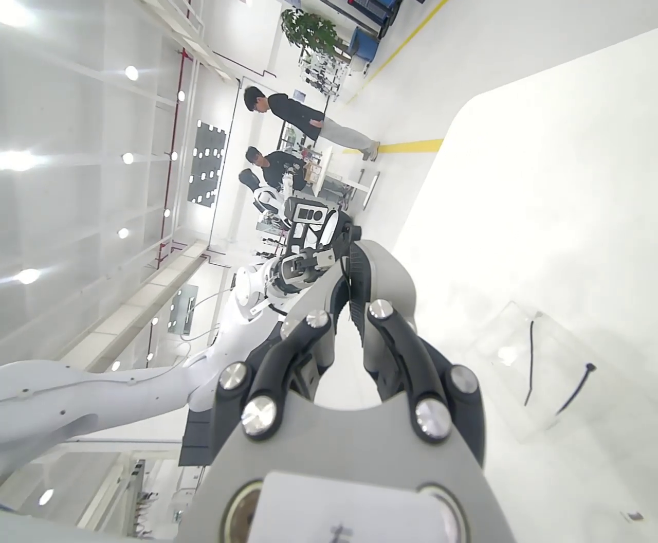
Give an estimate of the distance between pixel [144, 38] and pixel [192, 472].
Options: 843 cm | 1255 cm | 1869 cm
843 cm
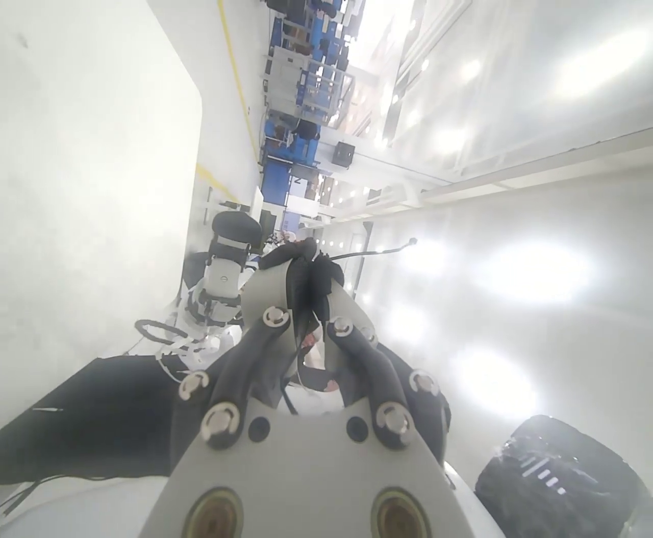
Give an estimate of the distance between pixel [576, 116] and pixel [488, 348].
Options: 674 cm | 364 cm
364 cm
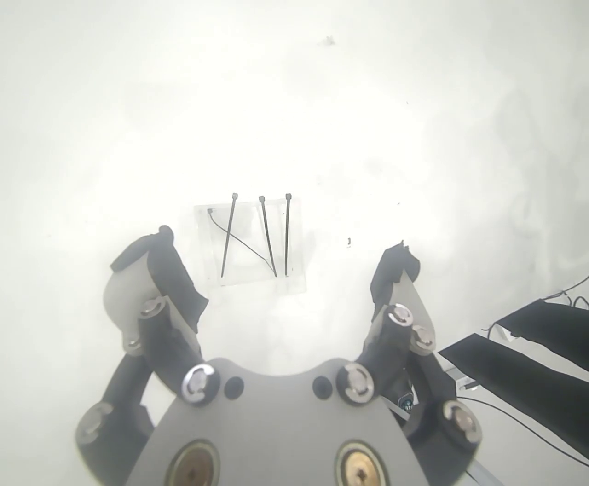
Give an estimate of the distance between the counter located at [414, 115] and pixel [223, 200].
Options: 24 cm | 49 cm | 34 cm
24 cm
